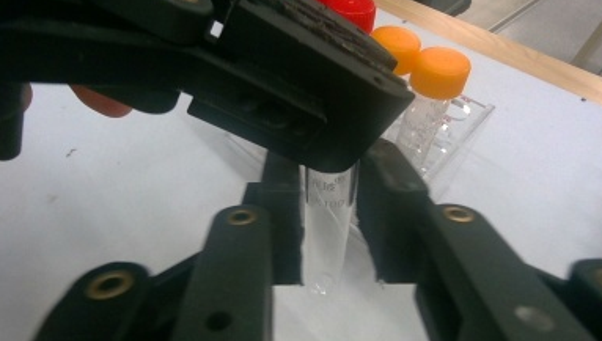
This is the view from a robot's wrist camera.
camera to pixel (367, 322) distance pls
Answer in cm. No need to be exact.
18 centimetres, roughly.
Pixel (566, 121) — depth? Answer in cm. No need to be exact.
I'd estimate 29 centimetres.
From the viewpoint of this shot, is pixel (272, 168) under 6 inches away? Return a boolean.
True
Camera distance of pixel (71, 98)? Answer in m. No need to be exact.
I'd estimate 0.29 metres.
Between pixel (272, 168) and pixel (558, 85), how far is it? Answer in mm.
Straight line: 411 millimetres.
